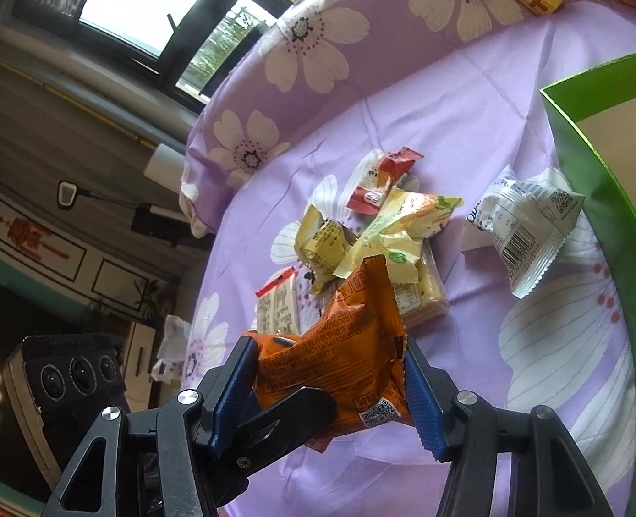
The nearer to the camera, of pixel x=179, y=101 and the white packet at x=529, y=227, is the white packet at x=529, y=227.
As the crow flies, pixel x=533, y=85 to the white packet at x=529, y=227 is eighteen centimetres.
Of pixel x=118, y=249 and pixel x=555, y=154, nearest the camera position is pixel x=555, y=154.
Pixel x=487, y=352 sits fourteen centimetres from the camera.
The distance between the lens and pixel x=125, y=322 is one hundred eighty-two centimetres.
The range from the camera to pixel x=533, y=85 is seventeen centimetres.
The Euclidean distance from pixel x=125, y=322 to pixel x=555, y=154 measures two hundred forty-six centimetres.
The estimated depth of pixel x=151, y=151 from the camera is one hundred eleven centimetres.
